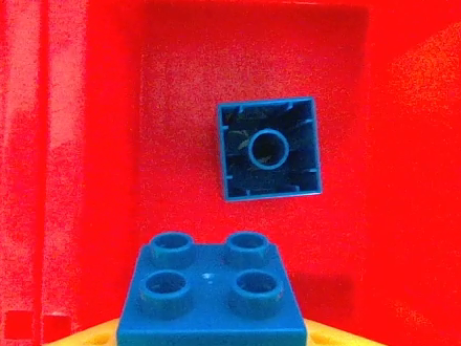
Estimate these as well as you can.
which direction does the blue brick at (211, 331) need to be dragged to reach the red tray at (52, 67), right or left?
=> left
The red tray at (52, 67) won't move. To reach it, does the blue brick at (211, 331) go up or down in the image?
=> up
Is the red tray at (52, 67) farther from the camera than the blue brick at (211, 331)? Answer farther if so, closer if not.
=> farther
